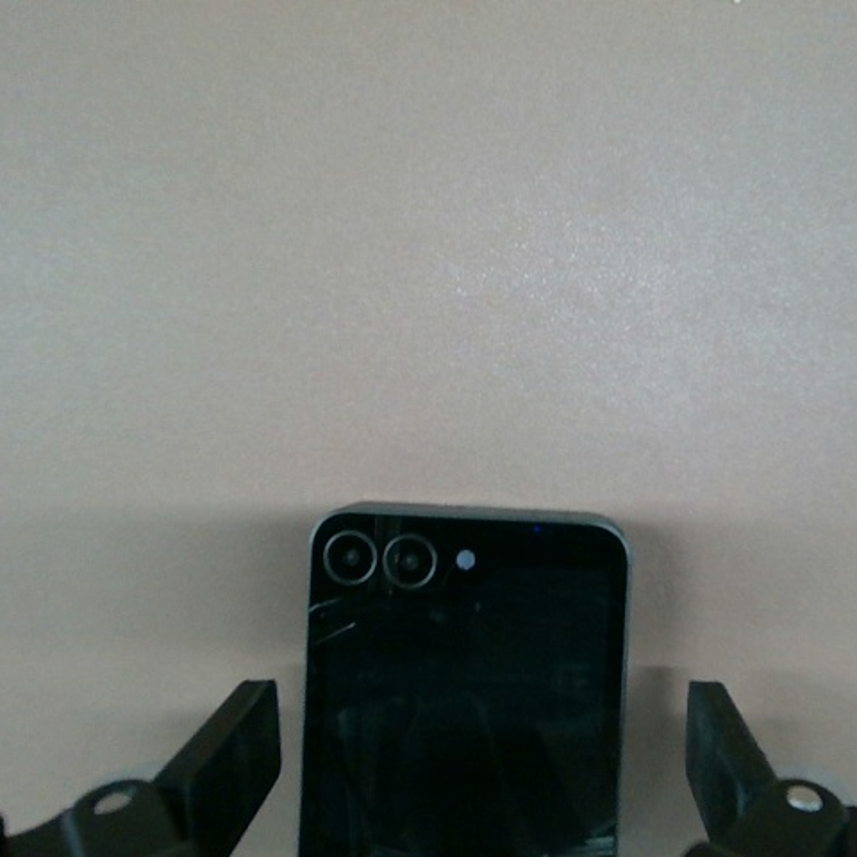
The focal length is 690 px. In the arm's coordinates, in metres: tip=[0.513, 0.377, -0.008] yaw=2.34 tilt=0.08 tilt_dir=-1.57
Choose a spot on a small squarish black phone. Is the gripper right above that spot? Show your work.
Small squarish black phone: at (466, 686)
Spot straight below the gripper: (483, 697)
Error right in the picture ≈ -0.001 m
Error up in the picture ≈ 0.011 m
Picture right, in the arm's axes = (cos(yaw), sin(yaw)) = (cos(2.34), sin(2.34)) = (-0.696, 0.718)
Picture up, in the arm's axes = (-sin(yaw), cos(yaw)) = (-0.718, -0.696)
Move = error right · picture right + error up · picture up = -0.001 · (-0.696, 0.718) + 0.011 · (-0.718, -0.696) = (-0.007, -0.008) m
Target = tip + move = (0.513, 0.377) + (-0.007, -0.008) = (0.506, 0.369) m
Distance to move = √((-0.007)² + (-0.008)²) = 0.011 m
Lined up (within 0.02 m)? 0.011 < 0.02, so yes
